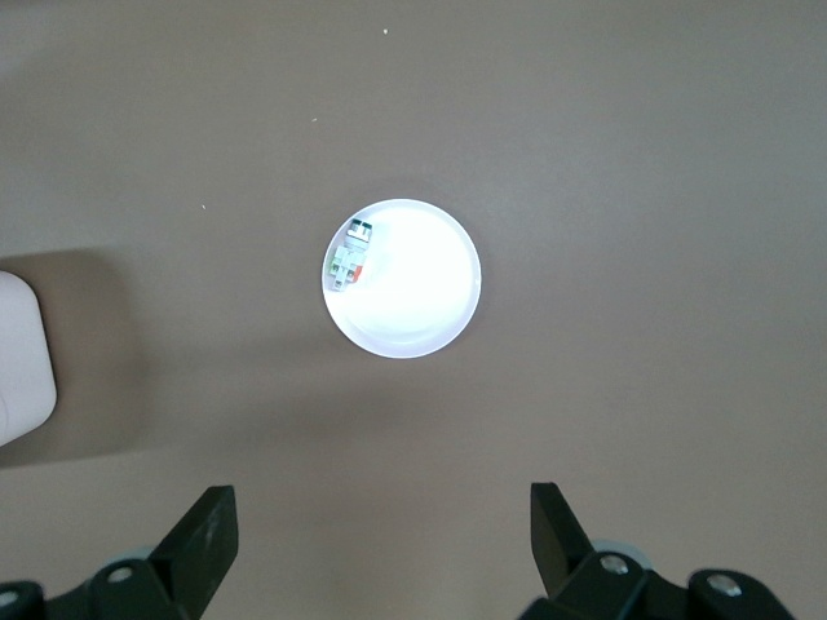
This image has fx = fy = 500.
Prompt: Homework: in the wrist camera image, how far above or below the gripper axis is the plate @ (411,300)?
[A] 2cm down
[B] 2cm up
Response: [B] 2cm up

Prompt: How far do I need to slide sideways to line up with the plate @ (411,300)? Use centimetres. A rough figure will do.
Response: 1cm right

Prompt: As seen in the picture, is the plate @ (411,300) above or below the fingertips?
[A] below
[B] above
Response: [B] above

